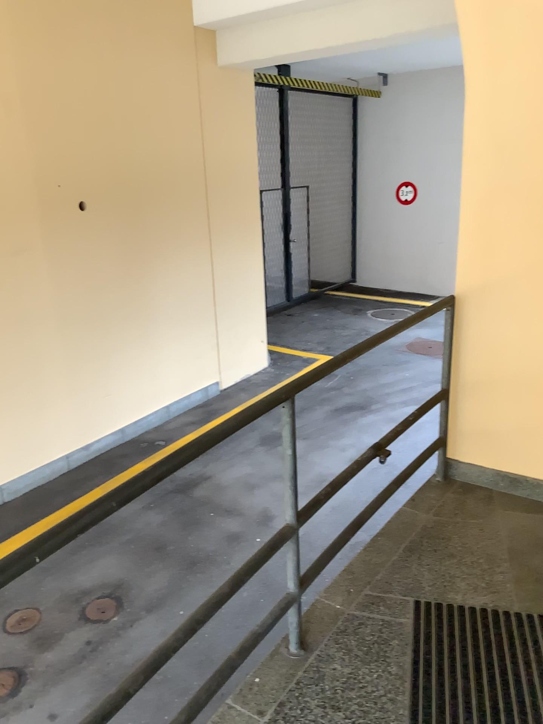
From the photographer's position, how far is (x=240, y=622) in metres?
3.06

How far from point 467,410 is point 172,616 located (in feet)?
6.55

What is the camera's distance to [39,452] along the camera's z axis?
16.2 ft

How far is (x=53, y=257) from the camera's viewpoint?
478cm

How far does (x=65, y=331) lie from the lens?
16.3ft

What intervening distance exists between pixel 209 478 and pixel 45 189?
2.61 m

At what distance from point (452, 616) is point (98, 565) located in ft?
8.31

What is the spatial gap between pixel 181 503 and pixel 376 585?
2504 millimetres

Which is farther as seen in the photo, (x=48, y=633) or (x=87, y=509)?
(x=48, y=633)

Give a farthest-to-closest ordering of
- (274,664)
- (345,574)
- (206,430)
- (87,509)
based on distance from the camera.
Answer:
(345,574)
(274,664)
(206,430)
(87,509)

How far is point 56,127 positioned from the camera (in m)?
4.62

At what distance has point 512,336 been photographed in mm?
2730

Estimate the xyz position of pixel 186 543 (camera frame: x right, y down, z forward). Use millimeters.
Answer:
(-566, 1279, 4070)

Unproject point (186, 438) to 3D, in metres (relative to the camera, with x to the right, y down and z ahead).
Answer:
(-0.19, 0.19, 1.39)

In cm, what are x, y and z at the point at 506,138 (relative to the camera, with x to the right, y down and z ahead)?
(98, -90, 250)

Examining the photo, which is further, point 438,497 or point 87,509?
point 438,497

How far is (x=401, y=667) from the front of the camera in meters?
1.91

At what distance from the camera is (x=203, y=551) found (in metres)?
3.98

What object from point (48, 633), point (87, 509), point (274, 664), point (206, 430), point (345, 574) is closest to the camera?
point (87, 509)

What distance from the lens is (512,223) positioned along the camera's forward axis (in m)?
2.59

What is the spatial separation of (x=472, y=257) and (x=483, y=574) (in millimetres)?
1338

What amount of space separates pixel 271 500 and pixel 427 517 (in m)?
2.05
